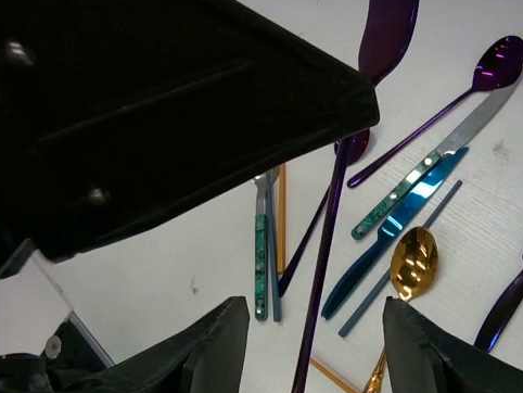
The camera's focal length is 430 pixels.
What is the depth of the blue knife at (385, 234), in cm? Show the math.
Actual size ≈ 20.4 cm
Opposite edges: (321, 312), (457, 150)
Apparent size = sqrt((457 - 321)^2 + (312 - 150)^2) = 212 px
Depth = focal length * actual size / apparent size = 430 * 20.4 / 212 = 41.4 cm
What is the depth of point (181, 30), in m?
0.09
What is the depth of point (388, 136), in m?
0.44
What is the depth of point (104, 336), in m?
0.53
